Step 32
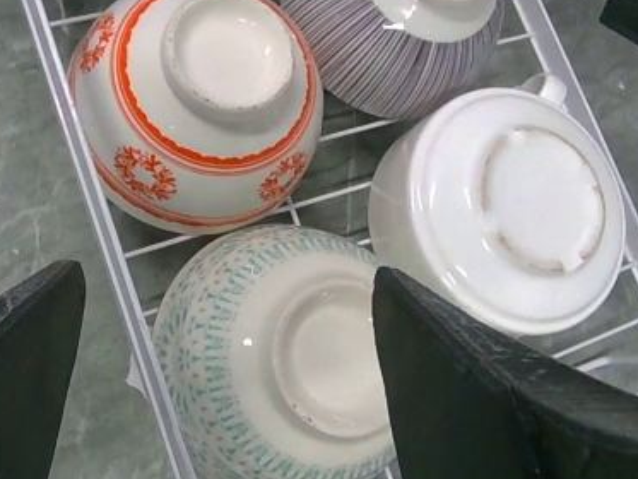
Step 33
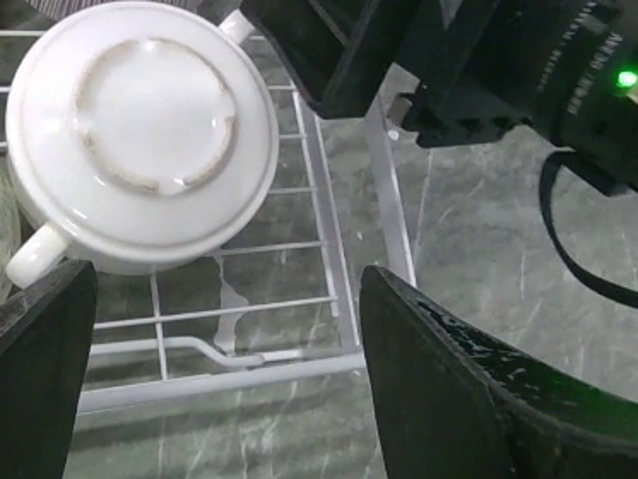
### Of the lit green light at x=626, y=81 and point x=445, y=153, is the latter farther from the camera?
yep

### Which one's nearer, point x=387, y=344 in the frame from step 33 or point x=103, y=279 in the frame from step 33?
point x=387, y=344 in the frame from step 33

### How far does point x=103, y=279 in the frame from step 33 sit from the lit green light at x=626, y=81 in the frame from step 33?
roughly 23.8 centimeters

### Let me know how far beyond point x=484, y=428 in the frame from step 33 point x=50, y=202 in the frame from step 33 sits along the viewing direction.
roughly 14.9 centimeters

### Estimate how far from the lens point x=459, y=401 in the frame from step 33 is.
roughly 9.1 centimeters

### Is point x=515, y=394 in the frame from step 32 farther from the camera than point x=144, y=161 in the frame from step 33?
nope

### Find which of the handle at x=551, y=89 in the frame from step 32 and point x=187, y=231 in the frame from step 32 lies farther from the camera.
the handle at x=551, y=89 in the frame from step 32

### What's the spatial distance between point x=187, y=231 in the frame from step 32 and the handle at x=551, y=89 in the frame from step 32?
roughly 18.1 centimeters

